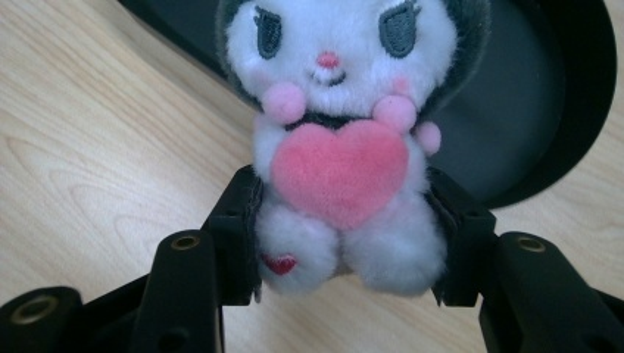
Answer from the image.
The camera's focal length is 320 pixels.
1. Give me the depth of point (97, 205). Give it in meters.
Approximately 0.173 meters.
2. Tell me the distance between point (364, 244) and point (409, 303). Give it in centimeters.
Looks like 13.0 centimeters.
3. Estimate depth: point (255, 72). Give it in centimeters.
I'd say 6.8 centimeters.
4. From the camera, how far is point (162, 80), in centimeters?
About 18.1 centimeters.
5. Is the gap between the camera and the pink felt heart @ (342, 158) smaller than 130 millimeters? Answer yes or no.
Yes
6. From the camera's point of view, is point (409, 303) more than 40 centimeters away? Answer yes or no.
No
